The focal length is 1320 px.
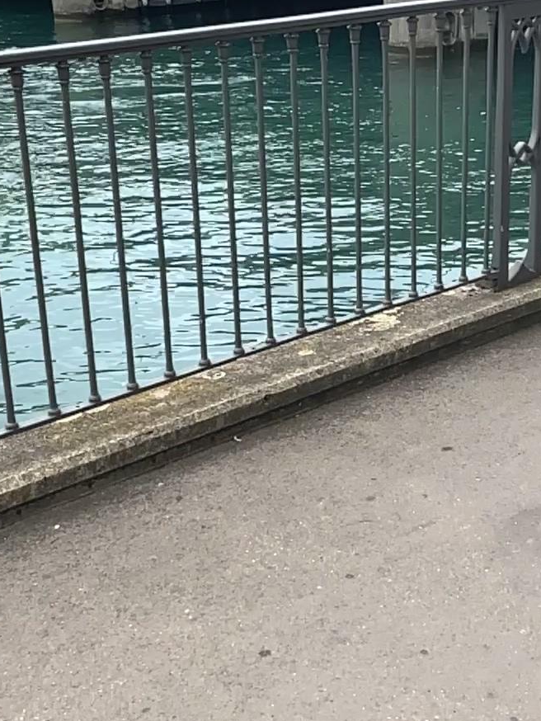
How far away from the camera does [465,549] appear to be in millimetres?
3122

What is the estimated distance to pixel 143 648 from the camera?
9.15 feet

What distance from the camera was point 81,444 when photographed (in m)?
3.63

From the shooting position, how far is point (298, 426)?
3868mm

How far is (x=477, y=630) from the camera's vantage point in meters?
2.79

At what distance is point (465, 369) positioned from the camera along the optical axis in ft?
13.9

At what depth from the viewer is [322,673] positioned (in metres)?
2.66

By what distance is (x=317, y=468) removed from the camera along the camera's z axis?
358 cm

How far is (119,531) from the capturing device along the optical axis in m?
3.30
